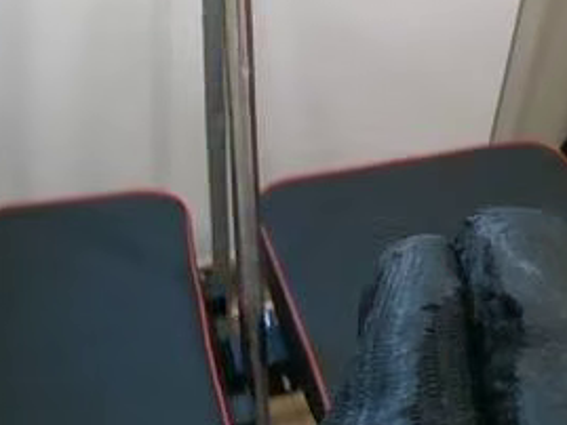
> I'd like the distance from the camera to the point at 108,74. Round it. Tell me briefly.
Maybe 92cm.
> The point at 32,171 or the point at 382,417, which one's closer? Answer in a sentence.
The point at 382,417 sits closer.
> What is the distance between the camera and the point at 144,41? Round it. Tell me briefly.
Close to 90cm.
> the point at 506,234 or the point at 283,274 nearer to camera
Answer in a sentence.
The point at 506,234 is nearer.
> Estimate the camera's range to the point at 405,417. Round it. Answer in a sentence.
I'd say 7cm.
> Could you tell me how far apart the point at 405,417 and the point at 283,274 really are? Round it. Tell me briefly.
Best guess: 56cm.
